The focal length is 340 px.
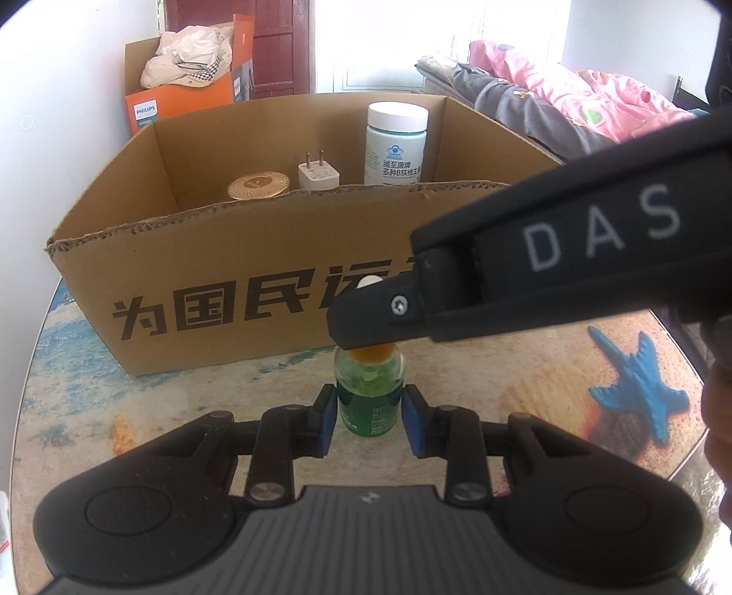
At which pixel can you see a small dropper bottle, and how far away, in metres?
(368, 403), 0.135 metres

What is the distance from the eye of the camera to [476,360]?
0.715 feet

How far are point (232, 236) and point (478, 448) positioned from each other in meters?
0.123

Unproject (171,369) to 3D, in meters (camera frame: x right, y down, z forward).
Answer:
(-0.127, 0.036, 0.192)

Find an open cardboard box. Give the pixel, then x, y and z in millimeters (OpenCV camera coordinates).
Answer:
(229,256), at (-63, -25, 143)

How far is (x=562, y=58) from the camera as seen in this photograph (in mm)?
1834

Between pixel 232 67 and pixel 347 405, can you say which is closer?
pixel 347 405

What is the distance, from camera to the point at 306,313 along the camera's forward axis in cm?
18.6

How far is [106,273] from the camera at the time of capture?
0.414 feet

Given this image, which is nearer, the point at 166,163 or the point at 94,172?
the point at 166,163

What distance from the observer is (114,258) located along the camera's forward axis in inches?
4.81

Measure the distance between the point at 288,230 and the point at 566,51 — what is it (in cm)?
312.0

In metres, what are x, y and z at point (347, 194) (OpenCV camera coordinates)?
(-0.009, -0.049, 0.136)

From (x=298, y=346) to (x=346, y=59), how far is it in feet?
6.423

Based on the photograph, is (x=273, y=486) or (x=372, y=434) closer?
(x=273, y=486)

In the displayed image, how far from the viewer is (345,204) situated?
0.140m

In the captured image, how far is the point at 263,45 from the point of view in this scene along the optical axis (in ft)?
4.462

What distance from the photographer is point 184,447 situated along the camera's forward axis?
0.077 metres

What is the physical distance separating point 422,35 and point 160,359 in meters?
2.121
